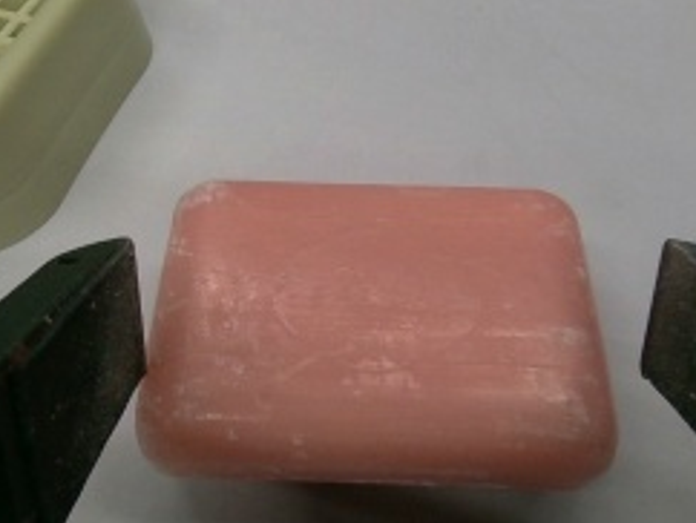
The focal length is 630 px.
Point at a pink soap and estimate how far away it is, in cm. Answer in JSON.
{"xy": [378, 354], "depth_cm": 9.4}
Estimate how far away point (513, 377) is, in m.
0.097
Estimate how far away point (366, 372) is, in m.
0.098
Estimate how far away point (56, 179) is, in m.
0.145
